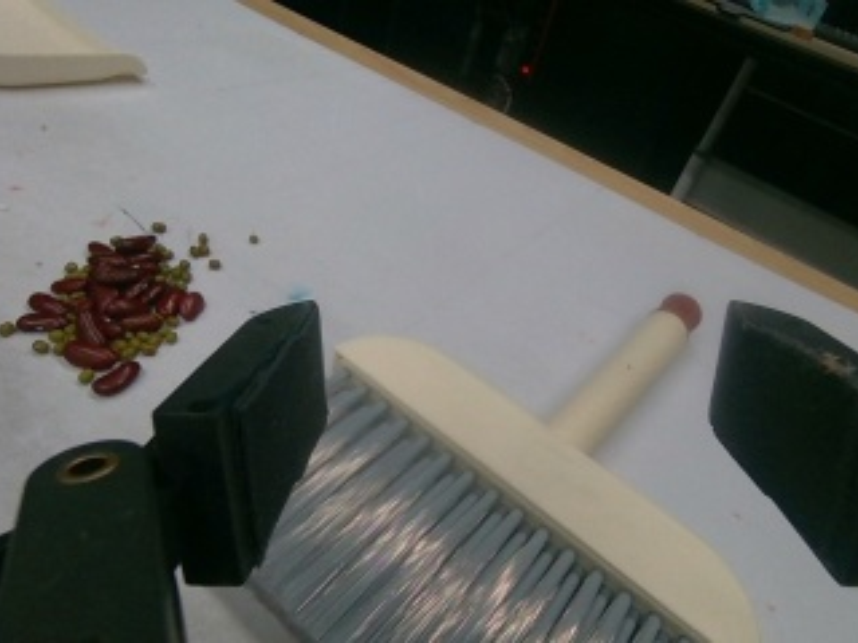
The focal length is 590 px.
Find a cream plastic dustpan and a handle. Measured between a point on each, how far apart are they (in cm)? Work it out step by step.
Cream plastic dustpan: at (33, 57), depth ≈ 32.4 cm
Handle: at (607, 397), depth ≈ 25.9 cm
Offset across the image ≈ 35.6 cm
Depth offset = 32.4 - 25.9 = 6.5 cm
Distance = √(offset across the image² + depth offset²) = √(35.6² + 6.5²) = 36.2 cm
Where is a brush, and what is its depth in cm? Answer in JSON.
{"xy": [459, 534], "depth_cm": 18.6}
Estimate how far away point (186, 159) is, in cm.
31.9
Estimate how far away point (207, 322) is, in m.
0.231
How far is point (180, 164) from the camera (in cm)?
31.4
